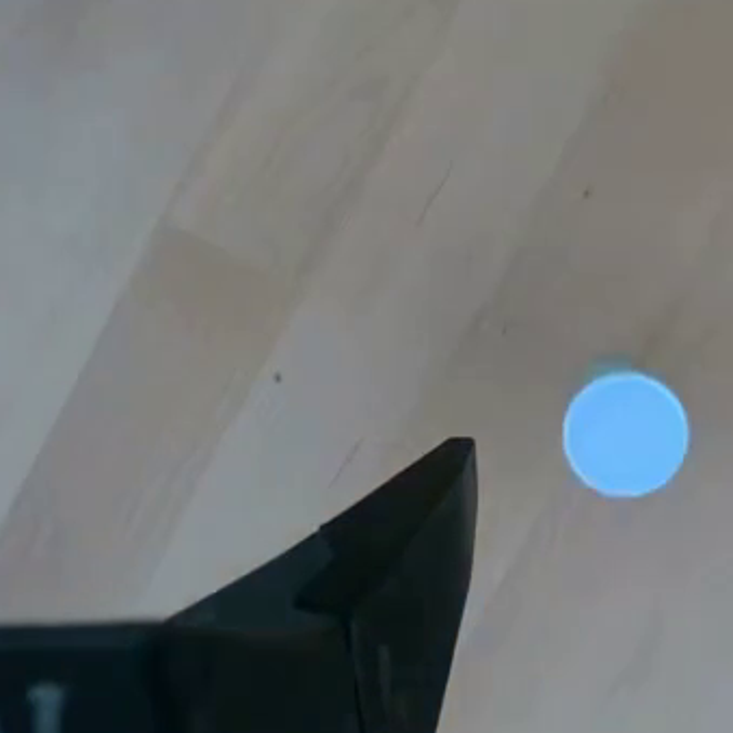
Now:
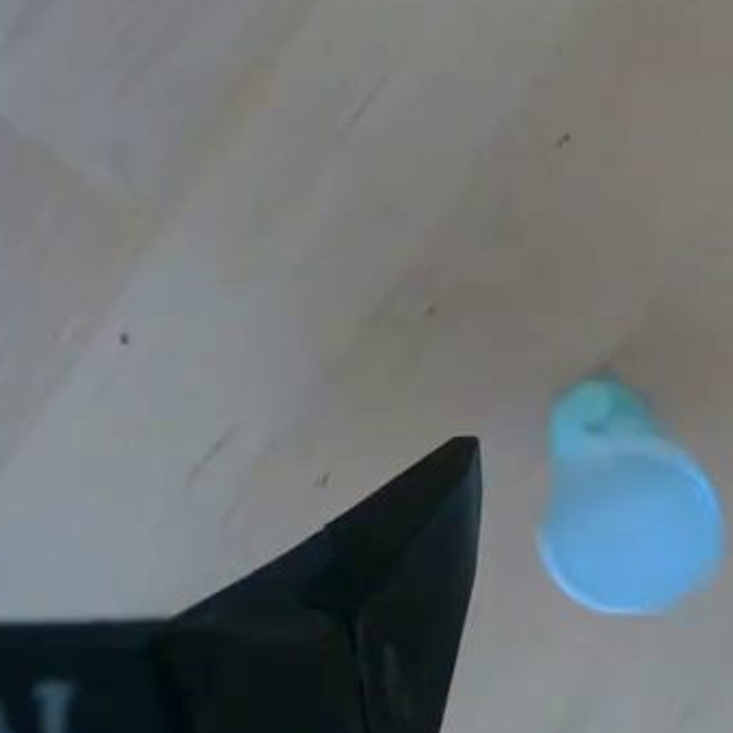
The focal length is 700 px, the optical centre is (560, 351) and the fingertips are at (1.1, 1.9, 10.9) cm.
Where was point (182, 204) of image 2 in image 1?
[316, 272]
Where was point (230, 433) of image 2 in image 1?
[361, 441]
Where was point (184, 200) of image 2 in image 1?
[317, 269]
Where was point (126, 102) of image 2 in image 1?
[275, 202]
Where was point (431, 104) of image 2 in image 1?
[491, 178]
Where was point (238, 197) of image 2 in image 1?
[356, 262]
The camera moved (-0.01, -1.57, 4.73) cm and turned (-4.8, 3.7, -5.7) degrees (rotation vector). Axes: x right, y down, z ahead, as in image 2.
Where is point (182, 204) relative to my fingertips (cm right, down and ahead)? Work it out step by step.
Match in image 1: (316, 272)
Lens distortion: small
Corrected for the turn = (316, 272) rotated by (4.8, -3.7, 5.7) degrees = (273, 182)
Parallax in x = 273 − 182 = 91 px
Pixels from centre = 273 − 560 = -287 px
Depth = (focal length × move right − pixels from centre × move ahead) / parallax = (700 × (-0.01) − (-287) × 4.73) / 91 = (-7 − (-1357.51)) / 91 = 1350.51 / 91 = 14.8 cm
Right of the camera = (x − centre x) × depth / focal length = (182 − 560) × 14.8 / 700 = -8.0 cm
Down from the camera = (y − centre y) × depth / focal length = (204 − 351) × 14.8 / 700 = -3.1 cm
From the fingertips = (right, down, depth) − fingertips = (-8.0, -3.1, 14.8) − (1.1, 1.9, 10.9) = (-9.1, -5.0, 3.9) cm
Between the fingers? no
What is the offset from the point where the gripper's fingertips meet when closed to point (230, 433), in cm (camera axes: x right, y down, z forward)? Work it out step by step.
Match in image 1: (361, 441)
Lens distortion: small
Corrected for the turn = (361, 441) rotated by (4.8, -3.7, 5.7) degrees = (307, 361)
Parallax in x = 307 − 230 = 77 px
Pixels from centre = 307 − 560 = -253 px
Depth = (focal length × move right − pixels from centre × move ahead) / parallax = (700 × (-0.01) − (-253) × 4.73) / 77 = (-7 − (-1196.69)) / 77 = 1189.69 / 77 = 15.5 cm
Right of the camera = (x − centre x) × depth / focal length = (230 − 560) × 15.5 / 700 = -7.3 cm
Down from the camera = (y − centre y) × depth / focal length = (433 − 351) × 15.5 / 700 = 1.8 cm
From the fingertips = (right, down, depth) − fingertips = (-7.3, 1.8, 15.5) − (1.1, 1.9, 10.9) = (-8.4, -0.1, 4.6) cm
Between the fingers? no
